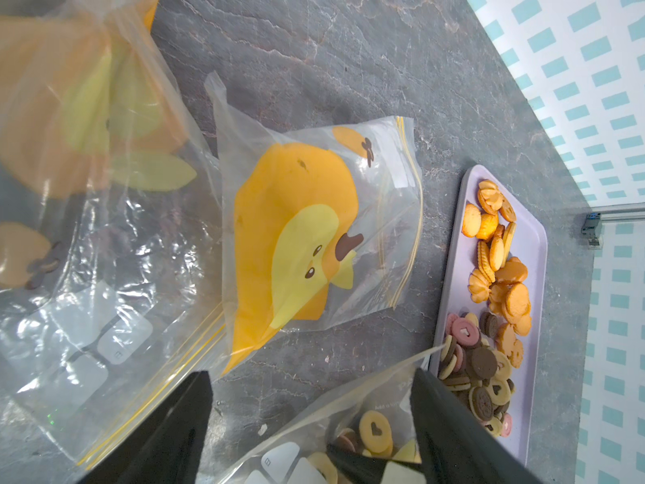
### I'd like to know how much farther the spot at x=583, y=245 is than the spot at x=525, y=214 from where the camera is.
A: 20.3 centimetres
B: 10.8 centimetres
A

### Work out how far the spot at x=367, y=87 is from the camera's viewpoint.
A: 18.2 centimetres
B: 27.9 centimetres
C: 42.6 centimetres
B

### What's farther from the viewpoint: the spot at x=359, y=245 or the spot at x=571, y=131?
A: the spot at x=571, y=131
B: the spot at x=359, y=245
A

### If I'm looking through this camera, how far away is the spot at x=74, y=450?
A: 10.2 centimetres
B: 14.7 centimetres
B

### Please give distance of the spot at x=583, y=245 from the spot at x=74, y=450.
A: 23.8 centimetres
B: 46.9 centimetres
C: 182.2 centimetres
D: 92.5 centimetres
D

